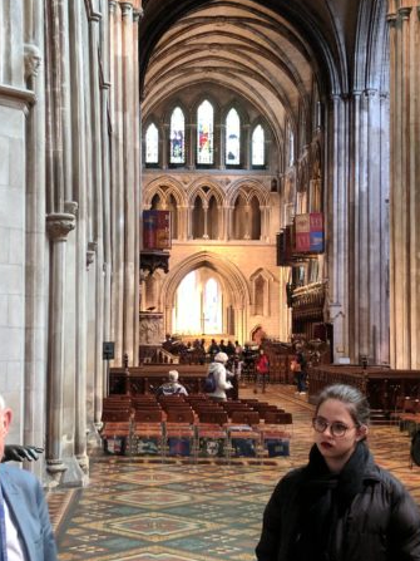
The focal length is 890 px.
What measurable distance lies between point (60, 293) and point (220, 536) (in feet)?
13.0

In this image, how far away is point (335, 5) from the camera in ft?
113

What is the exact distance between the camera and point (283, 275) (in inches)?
2054

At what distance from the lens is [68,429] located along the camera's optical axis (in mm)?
11161

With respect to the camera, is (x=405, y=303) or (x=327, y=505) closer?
(x=327, y=505)

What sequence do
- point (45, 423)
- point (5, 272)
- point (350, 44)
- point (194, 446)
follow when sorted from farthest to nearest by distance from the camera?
point (350, 44) → point (194, 446) → point (45, 423) → point (5, 272)

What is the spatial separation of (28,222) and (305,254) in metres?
31.1

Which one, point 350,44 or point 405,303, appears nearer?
point 405,303

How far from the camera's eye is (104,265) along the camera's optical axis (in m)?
20.1

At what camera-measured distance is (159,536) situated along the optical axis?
779cm

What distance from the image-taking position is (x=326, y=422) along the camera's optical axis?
2615 millimetres

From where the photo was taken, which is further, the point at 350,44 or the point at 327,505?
the point at 350,44

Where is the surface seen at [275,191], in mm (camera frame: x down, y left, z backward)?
(-5208, -3799, -52490)

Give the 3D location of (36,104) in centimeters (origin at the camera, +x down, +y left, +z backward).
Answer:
(-157, 155, -799)

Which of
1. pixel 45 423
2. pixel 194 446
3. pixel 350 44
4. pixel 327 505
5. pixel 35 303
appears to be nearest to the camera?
pixel 327 505

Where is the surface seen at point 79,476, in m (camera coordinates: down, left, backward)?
(2.34, 1.56, -10.66)

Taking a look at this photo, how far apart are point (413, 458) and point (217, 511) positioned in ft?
9.95

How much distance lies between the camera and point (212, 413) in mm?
13360

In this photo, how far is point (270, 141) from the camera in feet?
174

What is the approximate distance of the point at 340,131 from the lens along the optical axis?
36.0 m

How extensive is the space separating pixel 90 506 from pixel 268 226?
44.3 meters

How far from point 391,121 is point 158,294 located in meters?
26.7

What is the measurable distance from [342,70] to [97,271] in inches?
822
